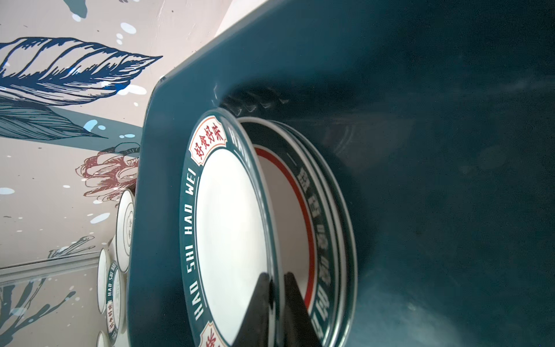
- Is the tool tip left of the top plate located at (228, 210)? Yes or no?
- No.
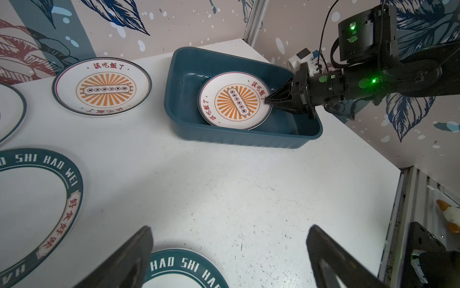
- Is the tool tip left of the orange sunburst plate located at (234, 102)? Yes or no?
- Yes.
